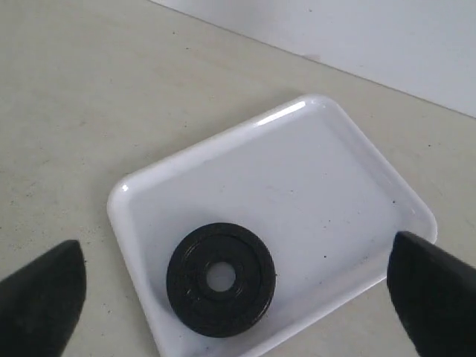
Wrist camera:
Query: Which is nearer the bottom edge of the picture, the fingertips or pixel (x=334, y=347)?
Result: Pixel (x=334, y=347).
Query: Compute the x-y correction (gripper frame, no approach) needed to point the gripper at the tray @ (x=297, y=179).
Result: Right by 0.067 m, down by 0.078 m.
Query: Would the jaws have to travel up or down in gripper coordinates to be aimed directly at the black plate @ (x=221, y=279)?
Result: Down.
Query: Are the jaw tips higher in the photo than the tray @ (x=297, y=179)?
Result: No.
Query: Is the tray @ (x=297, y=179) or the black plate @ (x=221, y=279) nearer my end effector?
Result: The black plate.
